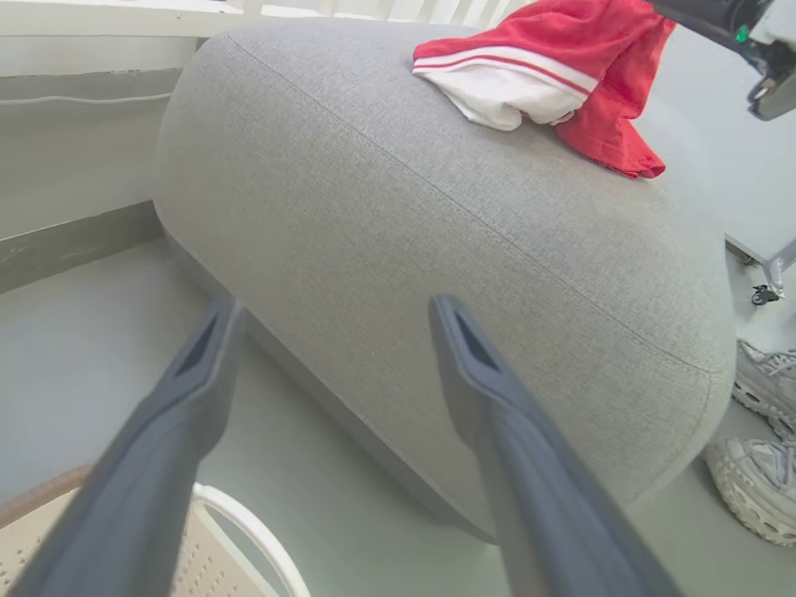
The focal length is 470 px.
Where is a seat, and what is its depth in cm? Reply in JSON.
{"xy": [420, 217], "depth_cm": 35.2}
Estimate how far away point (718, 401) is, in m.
0.311
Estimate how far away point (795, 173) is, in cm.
122.8
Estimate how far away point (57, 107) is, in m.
0.691
